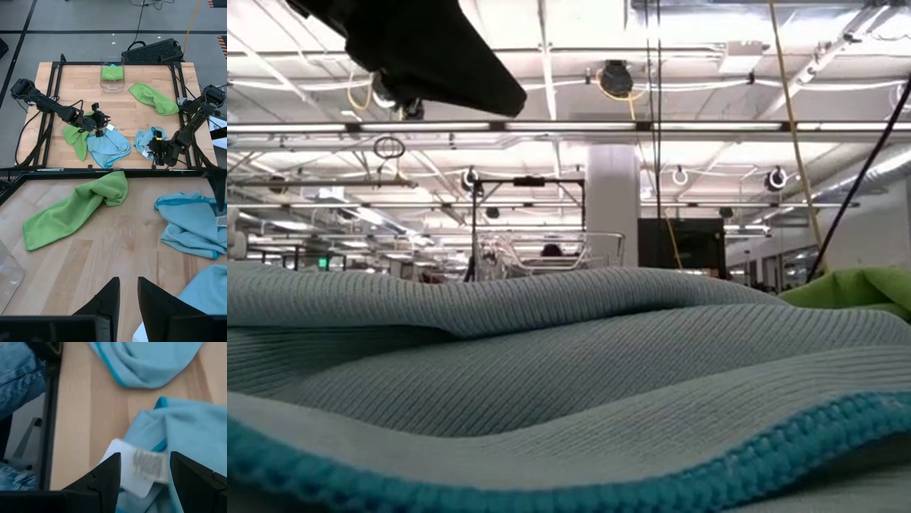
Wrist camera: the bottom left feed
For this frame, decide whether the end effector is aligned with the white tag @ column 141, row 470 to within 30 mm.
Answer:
yep
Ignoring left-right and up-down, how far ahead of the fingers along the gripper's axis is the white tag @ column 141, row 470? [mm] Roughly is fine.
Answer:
roughly 14 mm
